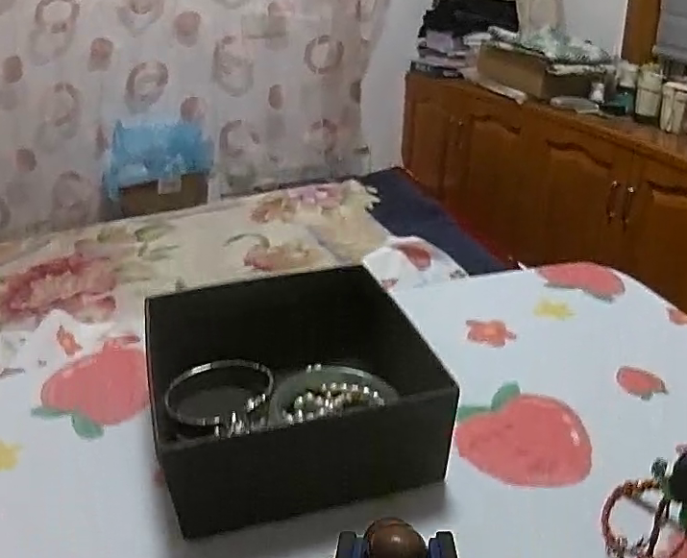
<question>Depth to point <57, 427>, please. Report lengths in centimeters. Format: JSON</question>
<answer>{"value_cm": 30.2}</answer>
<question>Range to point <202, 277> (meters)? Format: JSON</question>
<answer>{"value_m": 1.131}</answer>
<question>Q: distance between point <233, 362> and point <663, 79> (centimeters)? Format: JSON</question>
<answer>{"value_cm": 180.6}</answer>
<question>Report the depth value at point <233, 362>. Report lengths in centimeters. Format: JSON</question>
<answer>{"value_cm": 33.2}</answer>
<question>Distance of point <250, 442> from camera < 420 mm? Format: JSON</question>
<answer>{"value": true}</answer>
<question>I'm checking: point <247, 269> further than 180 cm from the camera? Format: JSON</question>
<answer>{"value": false}</answer>
